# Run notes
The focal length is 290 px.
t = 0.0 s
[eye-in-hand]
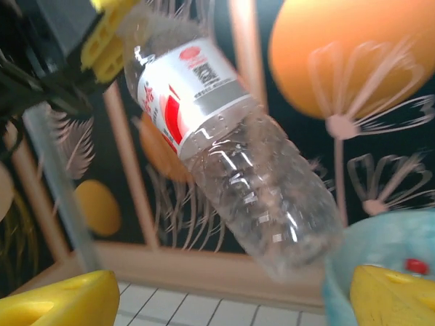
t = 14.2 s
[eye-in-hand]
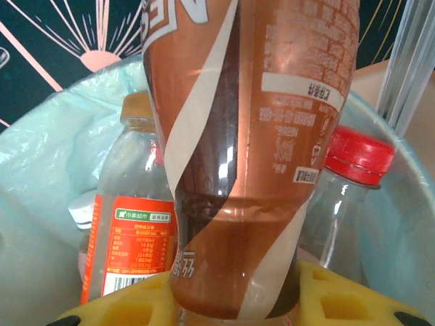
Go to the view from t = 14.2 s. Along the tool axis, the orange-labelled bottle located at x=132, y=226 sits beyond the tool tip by 8.0 centimetres.
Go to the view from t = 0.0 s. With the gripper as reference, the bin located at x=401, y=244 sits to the right.
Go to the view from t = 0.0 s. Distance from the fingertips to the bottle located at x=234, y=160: 8.5 centimetres.
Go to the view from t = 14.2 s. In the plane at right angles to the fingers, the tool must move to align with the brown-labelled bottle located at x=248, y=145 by 0.3 centimetres to the right and 5.1 centimetres up.
